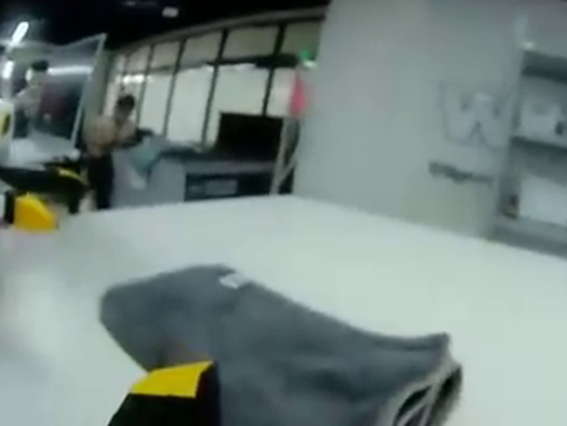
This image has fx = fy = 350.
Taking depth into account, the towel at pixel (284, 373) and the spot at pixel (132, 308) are 0.17 meters apart.
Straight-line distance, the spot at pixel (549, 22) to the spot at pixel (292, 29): 2.77 meters.
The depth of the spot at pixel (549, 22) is 1.88 meters.
